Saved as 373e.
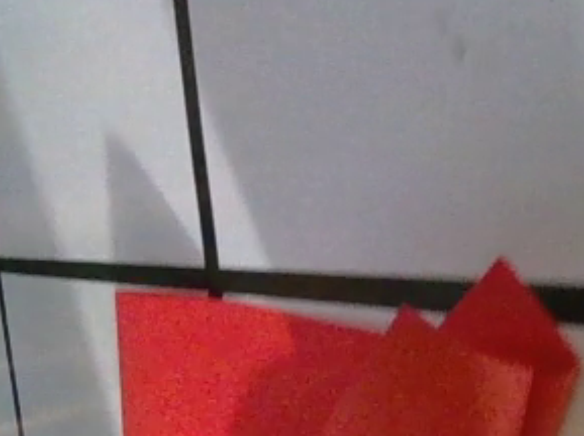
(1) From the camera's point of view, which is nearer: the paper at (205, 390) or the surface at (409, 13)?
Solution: the surface at (409, 13)
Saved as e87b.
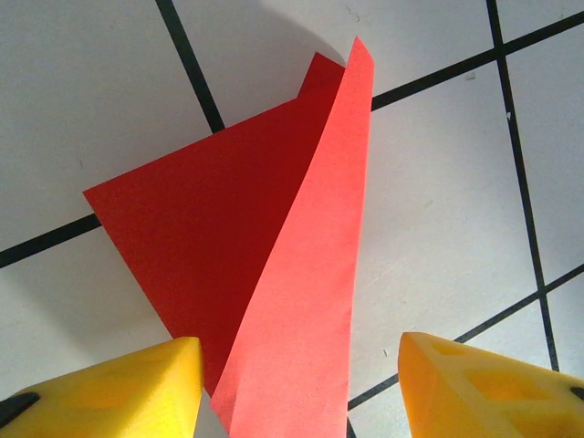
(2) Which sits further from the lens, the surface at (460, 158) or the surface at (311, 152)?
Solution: the surface at (460, 158)
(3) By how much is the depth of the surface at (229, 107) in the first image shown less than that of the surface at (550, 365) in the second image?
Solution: 5 cm
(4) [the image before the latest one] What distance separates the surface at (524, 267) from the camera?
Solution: 8 cm
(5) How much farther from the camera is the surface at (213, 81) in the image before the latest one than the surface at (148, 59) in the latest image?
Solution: 2 cm
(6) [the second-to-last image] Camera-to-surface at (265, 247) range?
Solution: 11 cm
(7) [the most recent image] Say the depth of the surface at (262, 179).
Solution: 10 cm
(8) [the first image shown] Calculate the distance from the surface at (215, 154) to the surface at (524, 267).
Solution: 5 cm
